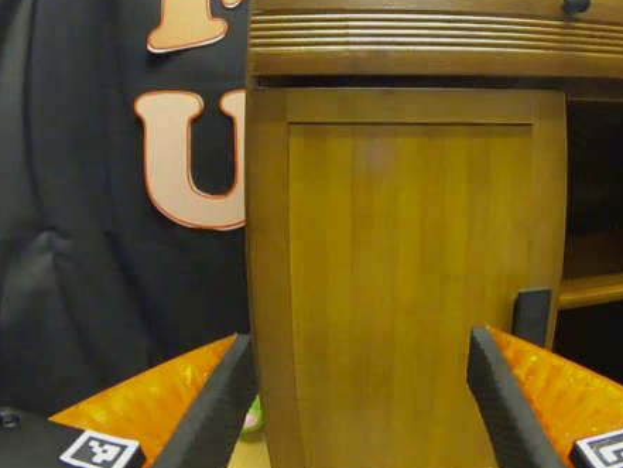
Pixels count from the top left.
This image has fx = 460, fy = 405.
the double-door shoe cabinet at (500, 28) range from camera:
32.2 centimetres
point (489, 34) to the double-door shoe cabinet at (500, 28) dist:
1.3 centimetres
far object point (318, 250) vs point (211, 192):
Point (211, 192)
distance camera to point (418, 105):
35.3 centimetres
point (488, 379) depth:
13.1 centimetres
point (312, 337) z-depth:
41.5 centimetres
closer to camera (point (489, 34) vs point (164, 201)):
Point (489, 34)
